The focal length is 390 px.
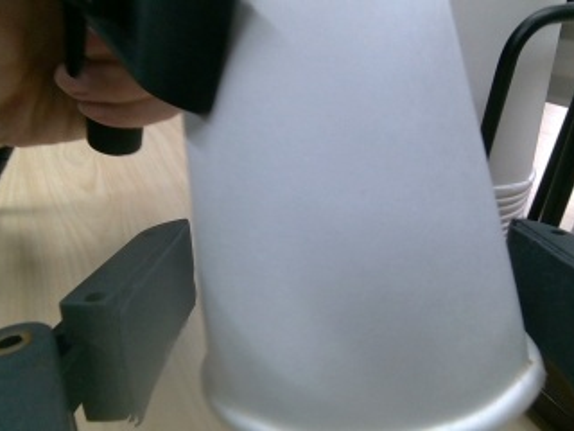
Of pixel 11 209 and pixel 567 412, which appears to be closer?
pixel 567 412

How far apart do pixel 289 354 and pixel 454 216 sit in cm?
3.6

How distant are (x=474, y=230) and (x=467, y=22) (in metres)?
0.127

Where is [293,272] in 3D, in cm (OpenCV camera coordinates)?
(0.1, 1.0, 6.7)

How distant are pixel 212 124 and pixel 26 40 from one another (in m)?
0.116

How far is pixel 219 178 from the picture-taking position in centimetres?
7.1

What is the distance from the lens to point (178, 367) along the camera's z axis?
16.6 centimetres

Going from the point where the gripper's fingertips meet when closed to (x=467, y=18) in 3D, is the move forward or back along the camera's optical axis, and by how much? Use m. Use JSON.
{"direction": "forward", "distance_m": 0.038}

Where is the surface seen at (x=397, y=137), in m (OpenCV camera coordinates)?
(0.017, -0.012, 0.059)

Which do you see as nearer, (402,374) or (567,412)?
(402,374)

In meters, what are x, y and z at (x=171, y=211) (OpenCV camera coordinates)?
(-0.080, -0.003, 0.276)

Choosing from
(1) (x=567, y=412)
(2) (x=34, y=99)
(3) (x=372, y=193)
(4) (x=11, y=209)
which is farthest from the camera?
(4) (x=11, y=209)

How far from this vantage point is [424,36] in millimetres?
64

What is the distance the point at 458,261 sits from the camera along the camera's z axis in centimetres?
5.9

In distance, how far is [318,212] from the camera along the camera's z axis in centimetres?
6.5

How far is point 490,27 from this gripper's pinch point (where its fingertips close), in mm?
110

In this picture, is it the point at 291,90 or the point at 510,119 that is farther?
the point at 510,119

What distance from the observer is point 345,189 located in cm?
6.2

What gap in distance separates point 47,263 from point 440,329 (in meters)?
0.236

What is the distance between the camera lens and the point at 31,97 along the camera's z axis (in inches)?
6.23

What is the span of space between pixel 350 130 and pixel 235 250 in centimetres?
2.9

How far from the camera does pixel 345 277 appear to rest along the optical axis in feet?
0.202

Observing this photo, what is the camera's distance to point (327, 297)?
0.212 feet

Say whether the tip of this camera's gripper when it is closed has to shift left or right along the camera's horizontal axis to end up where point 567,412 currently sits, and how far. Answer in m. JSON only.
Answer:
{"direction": "right", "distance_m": 0.081}

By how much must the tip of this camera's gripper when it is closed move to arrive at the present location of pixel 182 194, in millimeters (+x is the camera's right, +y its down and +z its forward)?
(-94, -22, 185)

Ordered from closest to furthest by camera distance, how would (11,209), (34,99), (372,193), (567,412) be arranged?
(372,193)
(567,412)
(34,99)
(11,209)

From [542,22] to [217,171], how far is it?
131 mm
